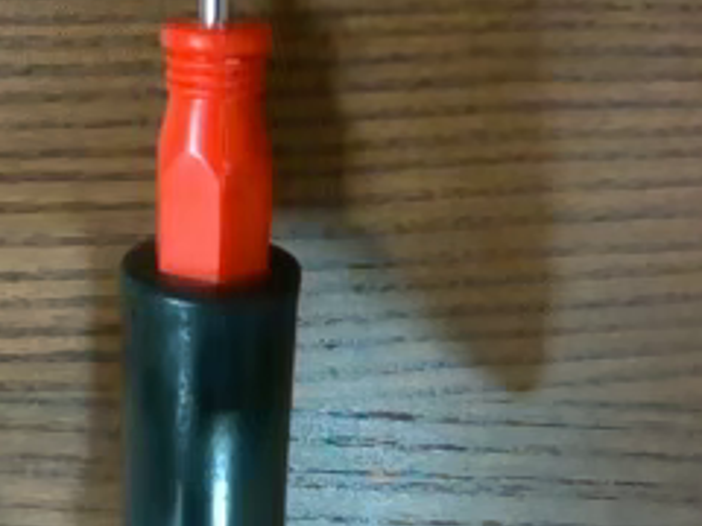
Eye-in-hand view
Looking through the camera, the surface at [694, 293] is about 0.119 m away.
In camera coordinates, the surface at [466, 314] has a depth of 0.114 m.
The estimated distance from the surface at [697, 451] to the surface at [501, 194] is 0.046 m.
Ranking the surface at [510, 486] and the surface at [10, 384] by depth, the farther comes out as the surface at [510, 486].
